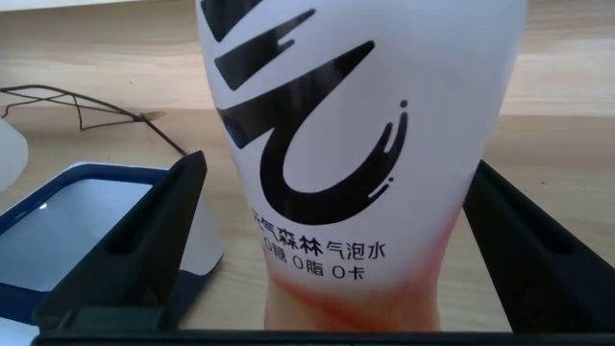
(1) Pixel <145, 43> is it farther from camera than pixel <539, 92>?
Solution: Yes
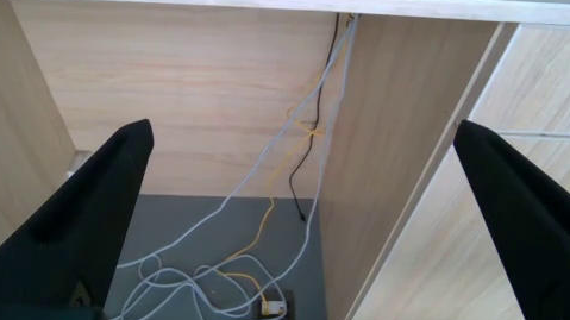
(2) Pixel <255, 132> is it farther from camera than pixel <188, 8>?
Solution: Yes
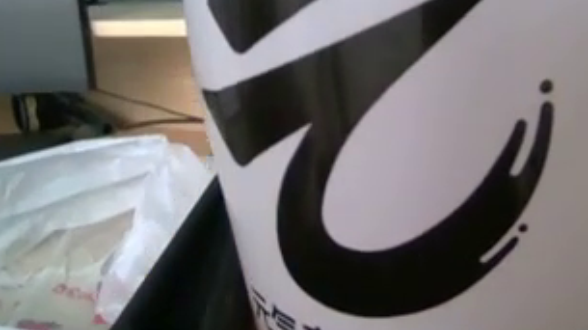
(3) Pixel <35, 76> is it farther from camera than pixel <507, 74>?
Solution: Yes
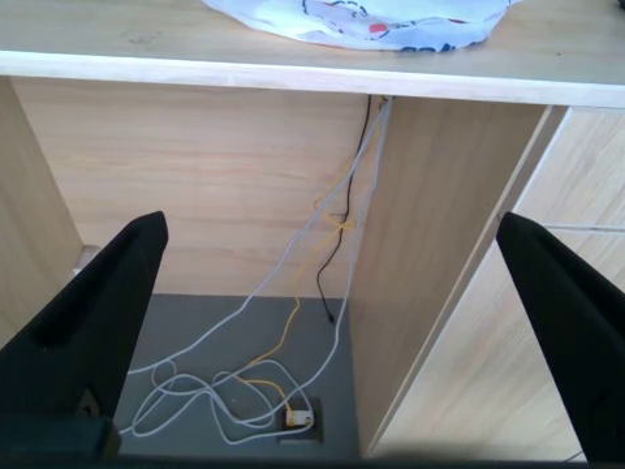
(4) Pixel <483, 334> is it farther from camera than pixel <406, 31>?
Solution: Yes
